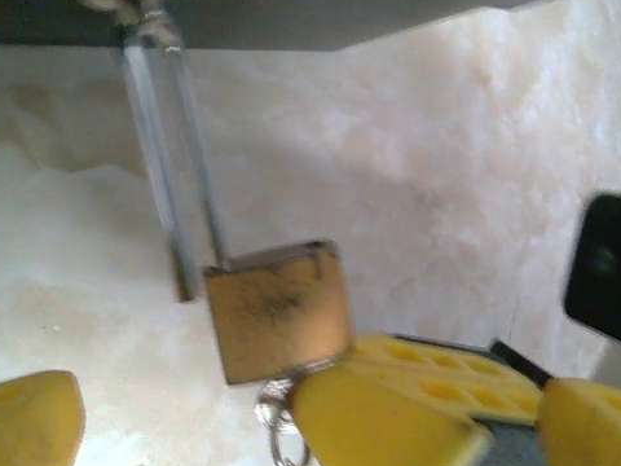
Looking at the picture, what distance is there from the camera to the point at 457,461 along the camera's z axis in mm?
99

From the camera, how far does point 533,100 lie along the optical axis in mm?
326

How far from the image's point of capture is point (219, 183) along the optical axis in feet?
0.537

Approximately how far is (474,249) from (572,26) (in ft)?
0.690

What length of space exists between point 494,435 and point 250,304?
0.179ft

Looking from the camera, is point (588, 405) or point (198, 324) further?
point (198, 324)

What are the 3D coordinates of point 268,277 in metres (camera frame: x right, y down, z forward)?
(-0.009, 0.009, 0.106)

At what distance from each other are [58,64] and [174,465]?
120mm

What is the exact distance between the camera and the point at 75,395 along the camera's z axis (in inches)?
3.71

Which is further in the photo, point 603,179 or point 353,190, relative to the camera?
point 603,179

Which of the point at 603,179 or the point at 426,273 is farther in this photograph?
the point at 603,179

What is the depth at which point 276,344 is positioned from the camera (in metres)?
0.109

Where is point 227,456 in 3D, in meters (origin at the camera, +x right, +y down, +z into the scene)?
(-0.028, 0.074, 0.171)

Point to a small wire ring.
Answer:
[282,436]

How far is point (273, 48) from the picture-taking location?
0.171m

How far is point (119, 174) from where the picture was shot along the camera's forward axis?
14.1 centimetres

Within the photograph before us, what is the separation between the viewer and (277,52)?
17.7 centimetres

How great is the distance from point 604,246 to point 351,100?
0.106 meters
